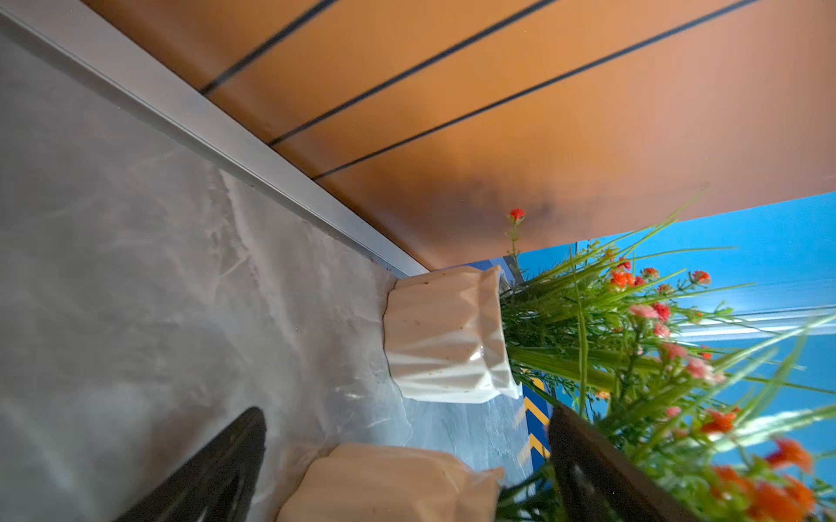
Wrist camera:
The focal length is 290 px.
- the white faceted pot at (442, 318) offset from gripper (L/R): right by 2.2 centimeters
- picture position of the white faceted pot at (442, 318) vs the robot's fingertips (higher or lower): higher
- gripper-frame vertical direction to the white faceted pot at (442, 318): down
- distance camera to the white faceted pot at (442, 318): 19.0 centimeters
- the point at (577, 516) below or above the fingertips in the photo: below
